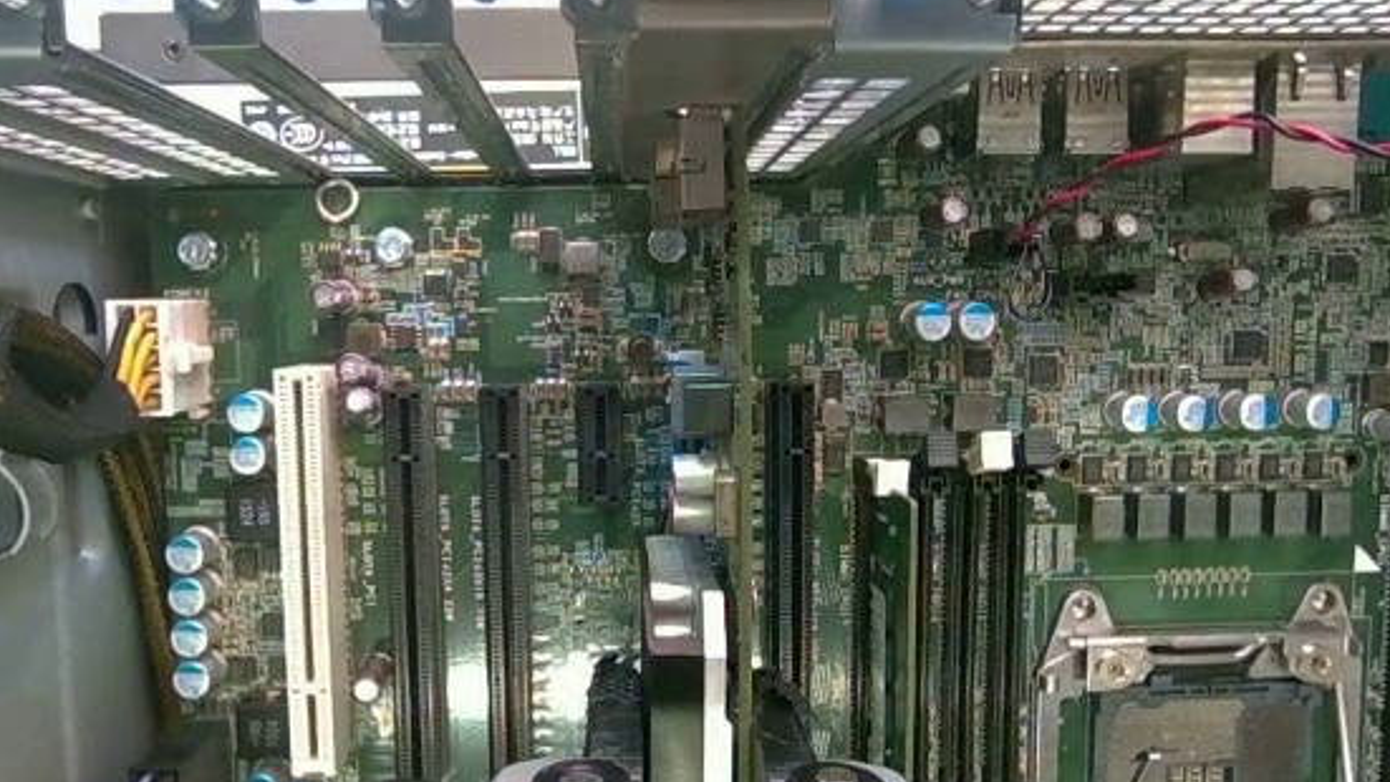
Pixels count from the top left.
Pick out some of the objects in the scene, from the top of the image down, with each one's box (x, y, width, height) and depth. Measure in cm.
1. white power connector: [106, 298, 108, 121], 19.4 cm
2. white PCI slot: [272, 366, 79, 411], 20.2 cm

